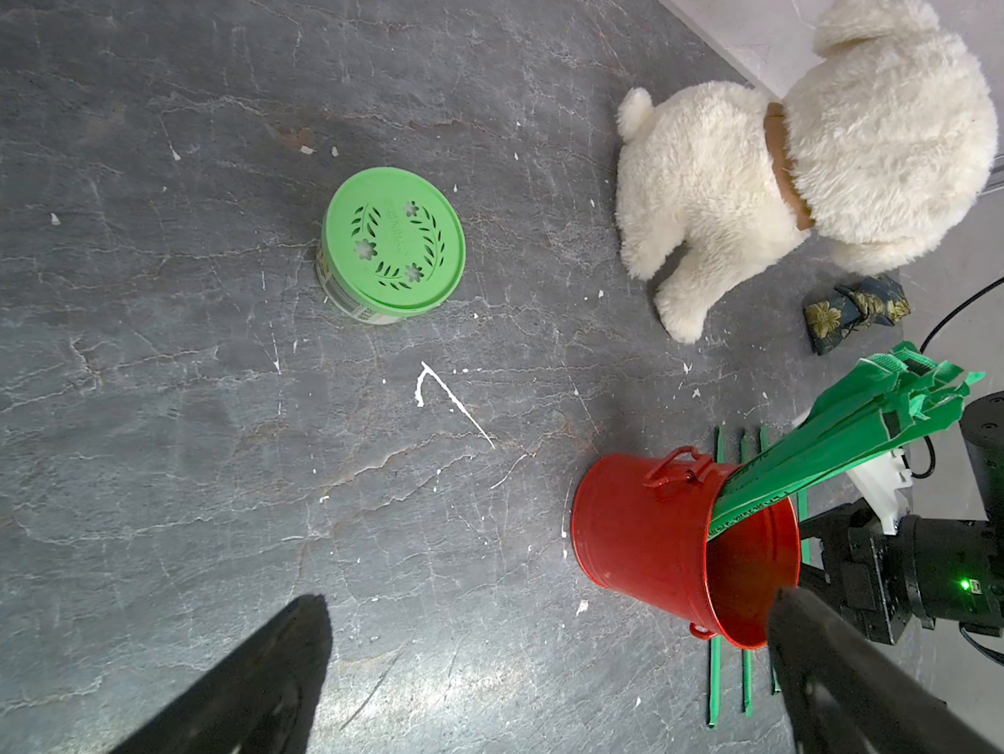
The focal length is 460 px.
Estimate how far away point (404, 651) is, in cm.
25.5
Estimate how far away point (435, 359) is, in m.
0.281
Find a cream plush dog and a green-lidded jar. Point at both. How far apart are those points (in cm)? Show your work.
Cream plush dog: at (876, 143), depth ≈ 26.4 cm
Green-lidded jar: at (394, 240), depth ≈ 22.3 cm
Difference across the image ≈ 26.9 cm
Depth difference = 26.4 - 22.3 = 4.1 cm
Distance = √(difference across the image² + depth difference²) = √(26.9² + 4.1²) = 27.2 cm
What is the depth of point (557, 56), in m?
0.361
